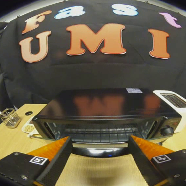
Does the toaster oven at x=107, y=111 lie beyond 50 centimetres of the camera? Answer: No
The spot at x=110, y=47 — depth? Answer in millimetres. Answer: 596 millimetres
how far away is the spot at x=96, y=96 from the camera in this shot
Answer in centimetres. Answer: 34.5 centimetres
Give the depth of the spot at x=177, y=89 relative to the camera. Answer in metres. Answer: 0.647 metres
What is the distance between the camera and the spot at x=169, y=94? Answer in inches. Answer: 16.6 inches
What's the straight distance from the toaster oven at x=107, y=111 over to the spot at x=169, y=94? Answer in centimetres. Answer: 37.6 centimetres
